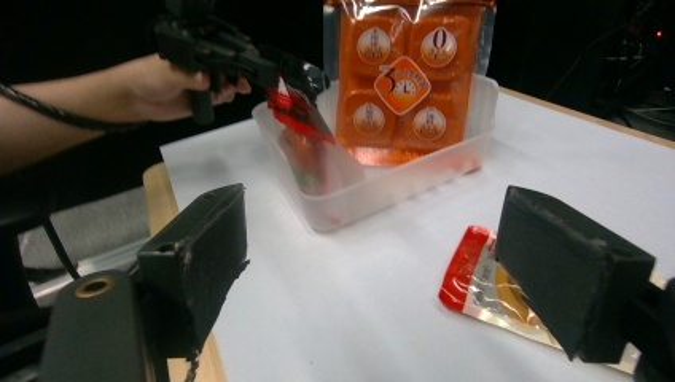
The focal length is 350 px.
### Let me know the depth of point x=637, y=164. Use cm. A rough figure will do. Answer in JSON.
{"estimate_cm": 36}

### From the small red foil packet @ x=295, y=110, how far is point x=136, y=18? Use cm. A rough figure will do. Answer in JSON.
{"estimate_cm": 98}

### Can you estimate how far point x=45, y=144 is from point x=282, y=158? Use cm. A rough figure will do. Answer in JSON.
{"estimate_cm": 28}

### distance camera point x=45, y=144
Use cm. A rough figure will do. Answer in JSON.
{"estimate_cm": 38}

